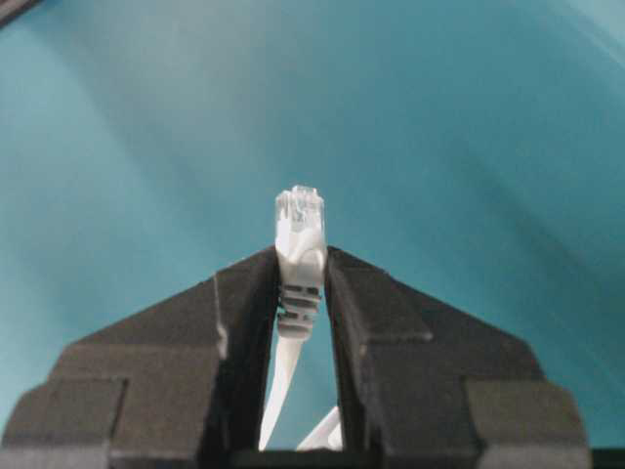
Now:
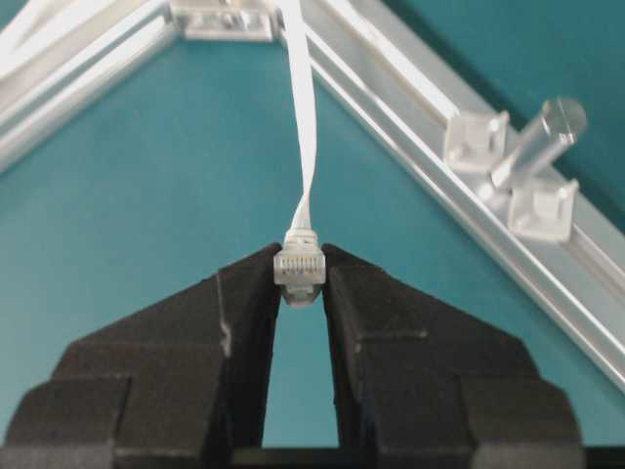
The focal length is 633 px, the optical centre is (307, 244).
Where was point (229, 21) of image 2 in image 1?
out of view
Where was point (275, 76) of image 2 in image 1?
out of view
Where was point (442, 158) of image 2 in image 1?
out of view
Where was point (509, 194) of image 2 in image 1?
out of view
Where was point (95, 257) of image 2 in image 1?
out of view
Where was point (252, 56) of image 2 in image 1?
out of view
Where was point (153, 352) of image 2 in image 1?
on the gripper
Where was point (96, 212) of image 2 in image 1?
out of view
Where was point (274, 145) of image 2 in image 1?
out of view
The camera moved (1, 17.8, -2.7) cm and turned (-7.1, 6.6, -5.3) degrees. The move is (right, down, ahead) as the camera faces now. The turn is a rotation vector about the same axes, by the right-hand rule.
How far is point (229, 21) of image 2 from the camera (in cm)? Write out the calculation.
In image 1: out of view, so can't triangulate
Depth by eye ≈ 25.1 cm
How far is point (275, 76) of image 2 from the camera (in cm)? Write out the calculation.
In image 1: out of view, so can't triangulate
Depth by eye ≈ 26.6 cm
